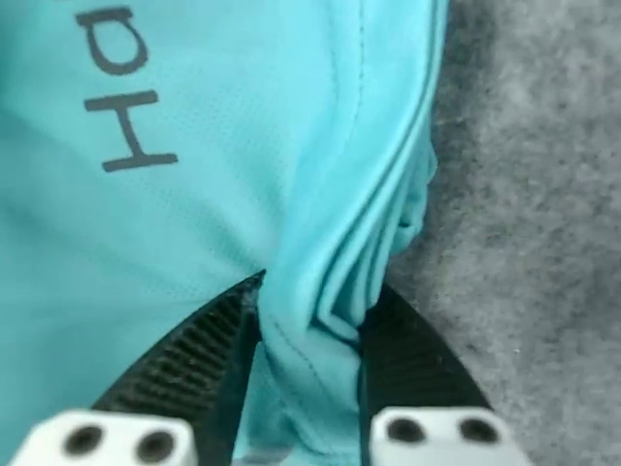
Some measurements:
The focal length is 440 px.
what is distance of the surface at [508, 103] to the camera 10.2 centimeters.
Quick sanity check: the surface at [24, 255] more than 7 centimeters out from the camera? Yes.
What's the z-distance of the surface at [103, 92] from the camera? 11.5 centimeters.
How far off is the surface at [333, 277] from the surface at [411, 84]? 4.4 centimeters.
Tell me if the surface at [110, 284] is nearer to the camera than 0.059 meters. No.
